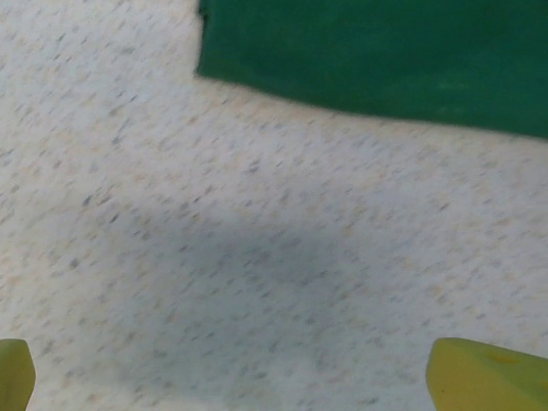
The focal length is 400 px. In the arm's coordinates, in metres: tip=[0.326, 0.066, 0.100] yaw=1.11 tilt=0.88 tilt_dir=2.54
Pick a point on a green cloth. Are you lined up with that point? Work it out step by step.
Green cloth: at (417, 40)
Spot straight below the gripper: (194, 370)
Gap right in the picture: about 0.137 m
Gap up in the picture: about 0.194 m
Picture right, in the arm's axes = (cos(yaw), sin(yaw)) = (cos(1.11), sin(1.11)) = (0.445, 0.896)
Picture up, in the arm's axes = (-sin(yaw), cos(yaw)) = (-0.896, 0.445)
Move = gap right * picture right + gap up * picture up = 0.137 * (0.445, 0.896) + 0.194 * (-0.896, 0.445) = (-0.113, 0.209) m
Goal = tip + move = (0.326, 0.066) + (-0.113, 0.209) = (0.213, 0.275) m
Distance to move = sqrt((-0.113)^2 + 0.209^2) = 0.238 m
Lined up (within 0.02 m)? 0.238 >= 0.02, so no
